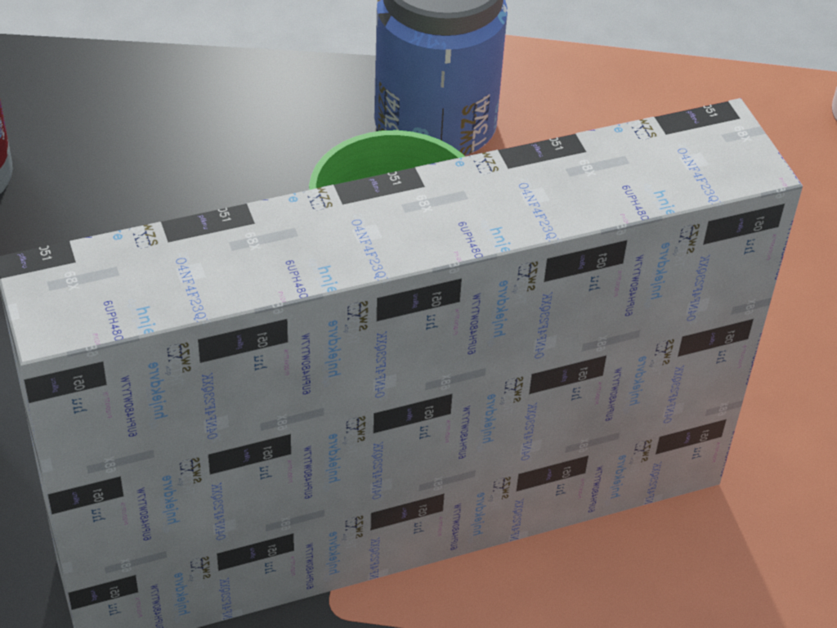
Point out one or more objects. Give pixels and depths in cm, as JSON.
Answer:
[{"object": "box", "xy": [395, 364], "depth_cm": 66.1}]

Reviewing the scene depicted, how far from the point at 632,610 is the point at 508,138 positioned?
0.311 m

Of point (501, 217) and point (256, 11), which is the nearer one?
point (501, 217)

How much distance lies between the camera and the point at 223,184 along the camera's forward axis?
36.77 inches

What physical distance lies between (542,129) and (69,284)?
417 millimetres

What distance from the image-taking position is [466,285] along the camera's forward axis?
0.641 meters

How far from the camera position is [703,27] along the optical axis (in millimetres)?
2007

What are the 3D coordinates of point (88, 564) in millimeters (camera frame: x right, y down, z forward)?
(-131, 100, 687)

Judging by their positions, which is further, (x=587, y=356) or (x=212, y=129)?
(x=212, y=129)

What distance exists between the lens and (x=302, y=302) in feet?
2.023

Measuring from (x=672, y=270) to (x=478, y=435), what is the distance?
10.7 centimetres

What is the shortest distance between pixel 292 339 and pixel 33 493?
22.1 centimetres

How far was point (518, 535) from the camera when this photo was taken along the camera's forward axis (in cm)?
78.1

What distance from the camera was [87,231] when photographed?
0.906m

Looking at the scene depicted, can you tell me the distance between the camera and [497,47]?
907mm

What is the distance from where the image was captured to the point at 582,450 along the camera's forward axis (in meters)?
0.748

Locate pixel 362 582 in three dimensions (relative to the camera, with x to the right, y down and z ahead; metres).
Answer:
(-0.025, 0.119, 0.766)

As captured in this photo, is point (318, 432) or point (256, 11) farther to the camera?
point (256, 11)
